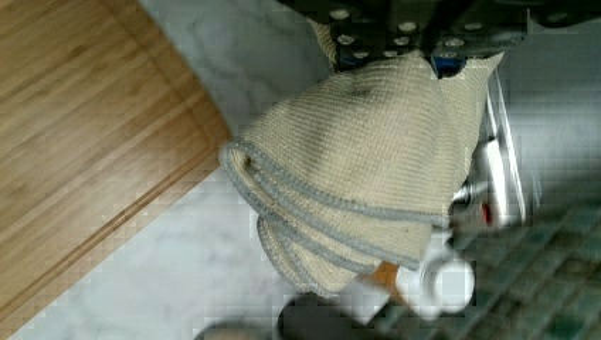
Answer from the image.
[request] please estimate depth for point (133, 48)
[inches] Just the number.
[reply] 16.8
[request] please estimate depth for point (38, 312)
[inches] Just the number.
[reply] 16.5
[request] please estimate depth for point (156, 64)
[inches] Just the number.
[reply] 17.1
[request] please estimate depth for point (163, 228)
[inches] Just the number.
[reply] 17.9
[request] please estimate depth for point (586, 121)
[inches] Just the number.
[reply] 13.8
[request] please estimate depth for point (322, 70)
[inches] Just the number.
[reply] 20.1
